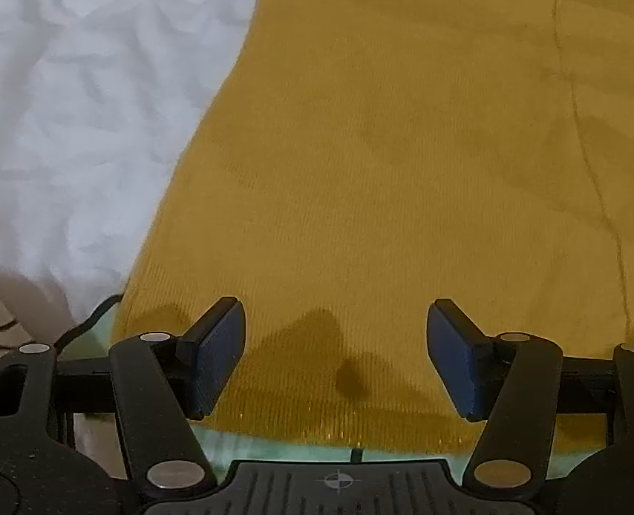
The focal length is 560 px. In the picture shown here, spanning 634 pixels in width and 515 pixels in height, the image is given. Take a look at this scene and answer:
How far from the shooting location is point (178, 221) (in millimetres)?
225

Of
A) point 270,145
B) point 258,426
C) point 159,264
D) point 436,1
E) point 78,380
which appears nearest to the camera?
point 78,380

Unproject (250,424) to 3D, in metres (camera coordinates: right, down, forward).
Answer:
(-0.023, 0.059, 0.189)

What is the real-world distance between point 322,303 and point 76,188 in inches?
4.94

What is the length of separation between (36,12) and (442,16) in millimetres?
265

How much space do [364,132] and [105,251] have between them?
131 mm

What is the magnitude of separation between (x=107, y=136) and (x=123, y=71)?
4.8cm

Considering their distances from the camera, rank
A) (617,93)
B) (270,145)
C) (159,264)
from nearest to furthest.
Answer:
1. (159,264)
2. (270,145)
3. (617,93)

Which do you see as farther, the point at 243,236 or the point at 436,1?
the point at 436,1

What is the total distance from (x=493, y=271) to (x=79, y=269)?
173mm

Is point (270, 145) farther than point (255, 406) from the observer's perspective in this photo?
Yes

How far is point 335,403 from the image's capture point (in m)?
0.19

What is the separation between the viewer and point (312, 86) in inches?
10.66

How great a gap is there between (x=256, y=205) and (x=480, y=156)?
10.9 cm

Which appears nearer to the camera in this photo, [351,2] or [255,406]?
[255,406]

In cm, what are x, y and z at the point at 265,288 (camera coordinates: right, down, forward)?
(-2.0, 1.2, 21.4)

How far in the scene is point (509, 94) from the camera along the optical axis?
10.92 inches

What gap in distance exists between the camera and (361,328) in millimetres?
208

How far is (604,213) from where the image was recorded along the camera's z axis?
239 mm

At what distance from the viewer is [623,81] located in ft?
0.95

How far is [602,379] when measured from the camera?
90 millimetres

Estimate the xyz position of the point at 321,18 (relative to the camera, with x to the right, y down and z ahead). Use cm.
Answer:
(0.2, -14.0, 30.3)

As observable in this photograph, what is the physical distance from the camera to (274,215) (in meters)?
0.23
